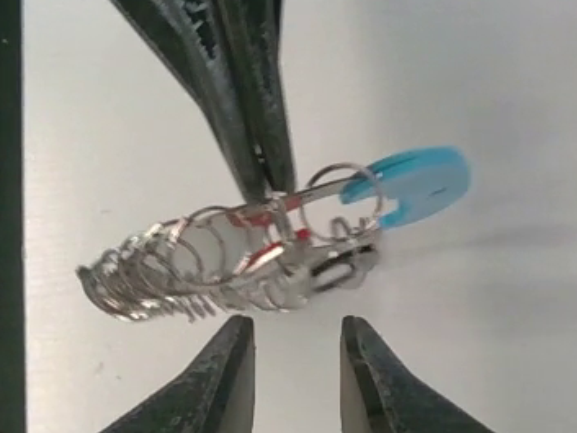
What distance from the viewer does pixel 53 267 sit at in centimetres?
34.3

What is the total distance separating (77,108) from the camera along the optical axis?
0.365 metres

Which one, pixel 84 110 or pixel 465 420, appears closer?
pixel 465 420

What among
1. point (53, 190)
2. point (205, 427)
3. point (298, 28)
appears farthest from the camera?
point (298, 28)

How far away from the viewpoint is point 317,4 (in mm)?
385

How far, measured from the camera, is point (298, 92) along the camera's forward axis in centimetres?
37.1

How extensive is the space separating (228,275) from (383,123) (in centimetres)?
20.6

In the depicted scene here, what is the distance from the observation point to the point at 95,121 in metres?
0.364

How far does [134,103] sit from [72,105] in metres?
0.032

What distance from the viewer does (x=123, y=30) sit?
0.378 m

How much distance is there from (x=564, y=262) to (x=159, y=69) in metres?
0.231

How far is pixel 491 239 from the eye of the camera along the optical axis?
13.90 inches

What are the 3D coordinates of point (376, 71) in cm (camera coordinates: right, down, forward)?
(4.7, -7.7, 37.6)

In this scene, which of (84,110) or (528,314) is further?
(84,110)

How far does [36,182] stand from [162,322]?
0.315 feet

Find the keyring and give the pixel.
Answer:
(210, 270)

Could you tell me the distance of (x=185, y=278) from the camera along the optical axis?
18.8 cm

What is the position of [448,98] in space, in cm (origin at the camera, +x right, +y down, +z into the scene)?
(8.5, -6.2, 37.3)
